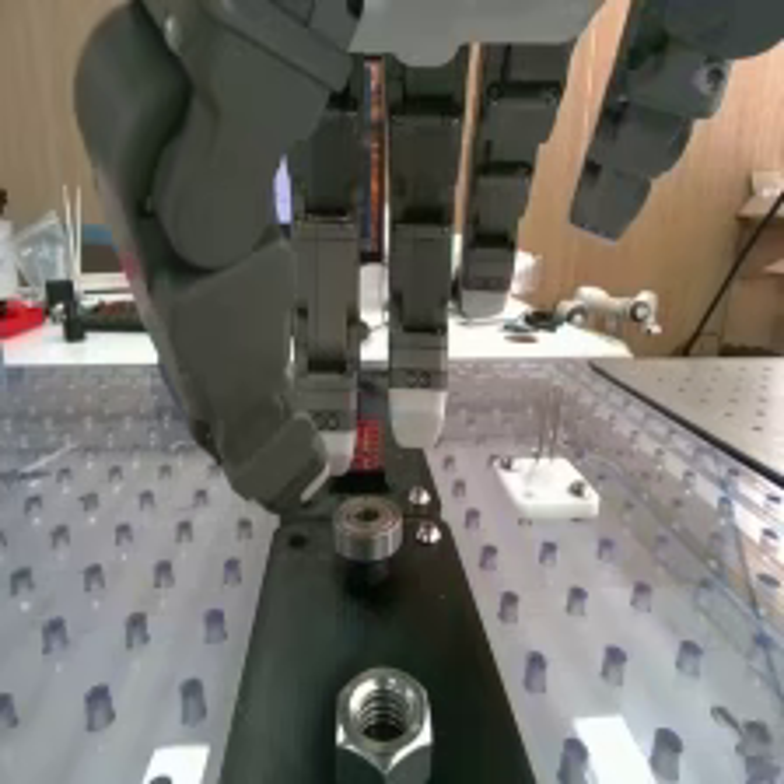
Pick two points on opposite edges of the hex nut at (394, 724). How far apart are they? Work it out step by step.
True size ≈ 1.8 cm
Opposite edges: (337, 724), (432, 724)
Size in the image = 432 − 337 = 95 px
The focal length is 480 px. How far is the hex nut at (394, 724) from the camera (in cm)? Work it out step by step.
Depth = focal length × true size ÷ size in the image = 480 × 1.8 ÷ 95 = 9.1 cm
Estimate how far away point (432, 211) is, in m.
0.140
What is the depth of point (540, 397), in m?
0.349
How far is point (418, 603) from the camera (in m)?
0.147
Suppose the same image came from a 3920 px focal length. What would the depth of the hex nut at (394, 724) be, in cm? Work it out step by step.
Depth = focal length × true size ÷ size in the image = 3920 × 1.8 ÷ 95 = 74.3 cm
